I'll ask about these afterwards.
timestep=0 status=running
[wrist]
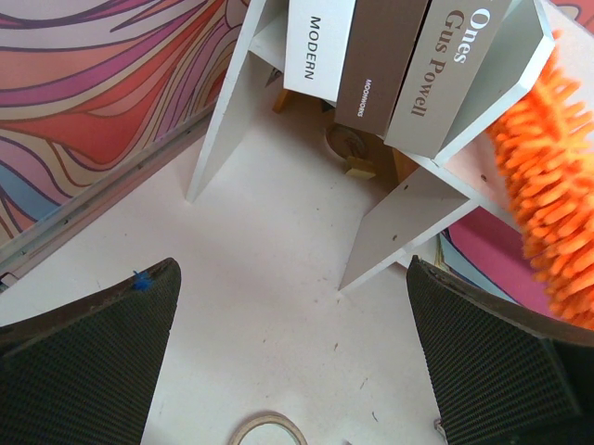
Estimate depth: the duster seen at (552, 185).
0.268 meters from the camera.
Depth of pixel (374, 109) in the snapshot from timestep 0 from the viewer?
0.262 meters from the camera.
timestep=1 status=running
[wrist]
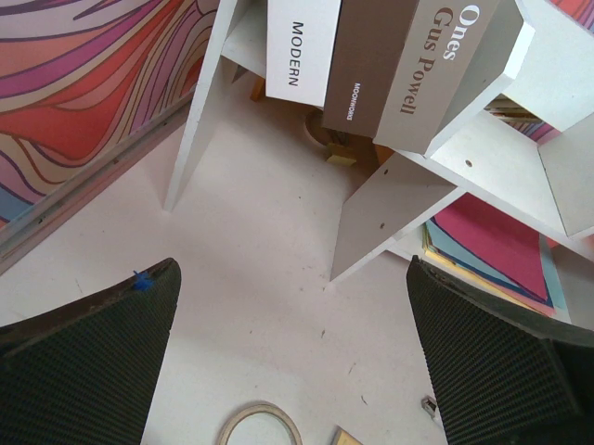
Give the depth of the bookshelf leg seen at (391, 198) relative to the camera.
The depth is 0.453 meters.
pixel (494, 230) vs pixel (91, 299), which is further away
The more distant is pixel (494, 230).
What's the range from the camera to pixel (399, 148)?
It's 0.290 meters away.
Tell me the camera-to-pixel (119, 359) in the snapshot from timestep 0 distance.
Somewhere near 0.098 meters.
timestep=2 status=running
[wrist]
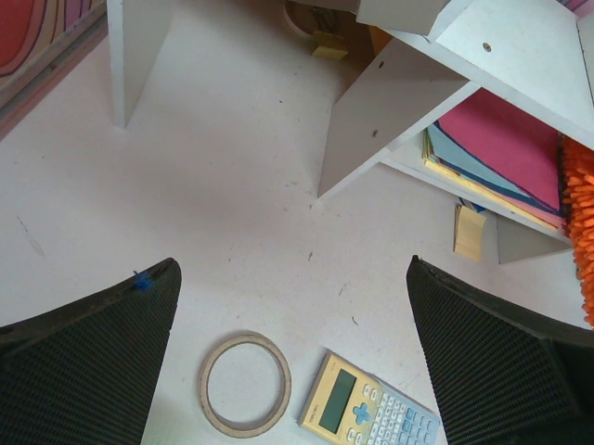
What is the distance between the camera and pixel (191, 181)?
The depth is 0.400 meters.
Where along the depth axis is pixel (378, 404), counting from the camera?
About 0.392 meters.
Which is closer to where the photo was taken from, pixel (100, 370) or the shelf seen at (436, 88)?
I'd say pixel (100, 370).
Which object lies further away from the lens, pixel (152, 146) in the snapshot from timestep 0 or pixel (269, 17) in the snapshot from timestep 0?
I think pixel (152, 146) in the snapshot from timestep 0.
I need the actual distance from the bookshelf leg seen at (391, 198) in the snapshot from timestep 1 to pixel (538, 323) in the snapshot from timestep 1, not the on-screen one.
They're about 0.381 meters apart.
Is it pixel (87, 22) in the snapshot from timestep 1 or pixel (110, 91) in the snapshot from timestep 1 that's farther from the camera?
pixel (110, 91) in the snapshot from timestep 1
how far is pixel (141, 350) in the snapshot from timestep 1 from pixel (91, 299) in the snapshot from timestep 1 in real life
Straight line: 0.024 meters.
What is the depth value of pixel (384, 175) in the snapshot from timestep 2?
Pixel (384, 175) in the snapshot from timestep 2 sits about 0.521 meters away.
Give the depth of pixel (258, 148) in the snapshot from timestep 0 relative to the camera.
Roughly 0.586 meters from the viewpoint.
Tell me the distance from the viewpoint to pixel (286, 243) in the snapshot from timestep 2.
Estimated at 0.424 meters.
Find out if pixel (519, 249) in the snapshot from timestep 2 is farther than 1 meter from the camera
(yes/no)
No
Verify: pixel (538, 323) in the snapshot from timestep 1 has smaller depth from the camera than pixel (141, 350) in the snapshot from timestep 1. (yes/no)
Yes
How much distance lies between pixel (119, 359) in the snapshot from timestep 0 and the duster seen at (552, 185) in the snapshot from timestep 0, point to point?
It's about 0.300 meters.
